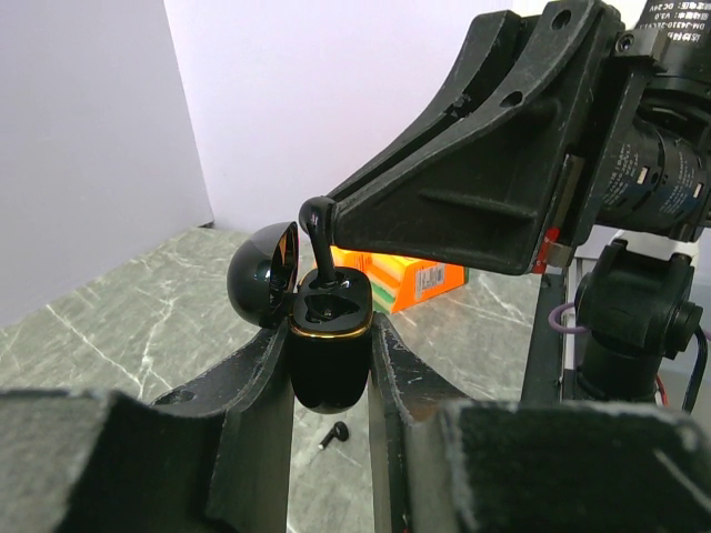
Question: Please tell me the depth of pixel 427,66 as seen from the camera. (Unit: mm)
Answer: Roughly 634 mm.

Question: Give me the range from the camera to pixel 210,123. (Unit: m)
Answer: Its depth is about 0.848 m.

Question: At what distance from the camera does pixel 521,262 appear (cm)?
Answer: The camera is 17.0 cm from pixel 521,262.

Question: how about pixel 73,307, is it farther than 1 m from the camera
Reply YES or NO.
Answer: NO

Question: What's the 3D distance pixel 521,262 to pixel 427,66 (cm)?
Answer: roughly 55.2 cm

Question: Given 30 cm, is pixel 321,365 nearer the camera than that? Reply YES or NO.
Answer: YES

